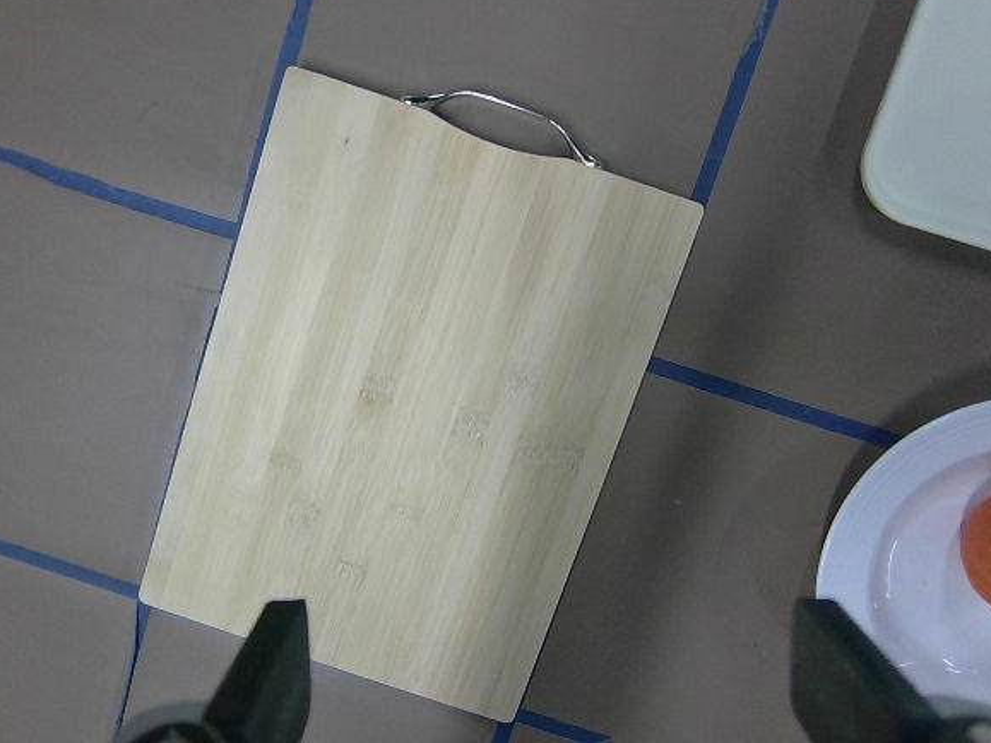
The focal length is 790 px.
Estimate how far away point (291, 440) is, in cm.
46.9
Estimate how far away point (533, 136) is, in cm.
44.5
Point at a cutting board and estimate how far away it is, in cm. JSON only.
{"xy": [445, 305], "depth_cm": 45.4}
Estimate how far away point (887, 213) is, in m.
0.434
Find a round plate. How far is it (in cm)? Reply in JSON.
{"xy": [890, 562], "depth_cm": 46.0}
